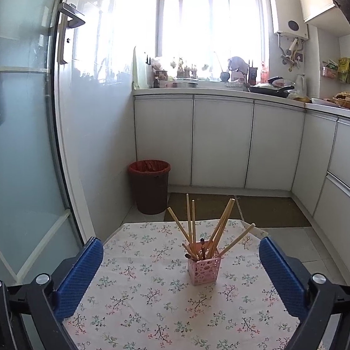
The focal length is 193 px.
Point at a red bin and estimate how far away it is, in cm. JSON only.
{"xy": [149, 186], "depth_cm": 114.7}
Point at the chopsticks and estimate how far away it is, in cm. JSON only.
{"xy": [218, 232], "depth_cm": 48.5}
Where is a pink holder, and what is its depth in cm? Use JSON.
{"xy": [203, 271], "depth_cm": 45.6}
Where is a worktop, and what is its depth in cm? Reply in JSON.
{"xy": [151, 325], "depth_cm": 35.9}
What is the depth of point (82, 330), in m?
0.31
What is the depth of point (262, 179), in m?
1.37
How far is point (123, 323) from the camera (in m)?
0.35
